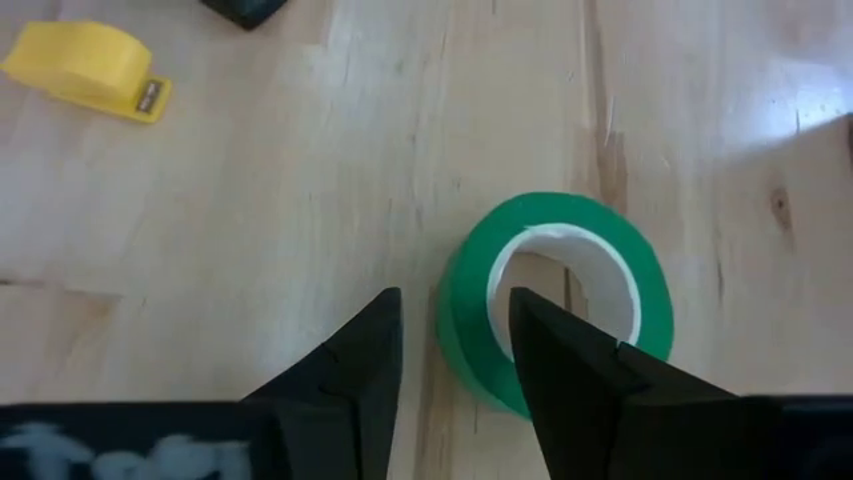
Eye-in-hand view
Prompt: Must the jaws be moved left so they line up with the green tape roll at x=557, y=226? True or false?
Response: False

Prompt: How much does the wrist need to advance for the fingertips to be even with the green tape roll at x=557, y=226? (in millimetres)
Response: 19 mm

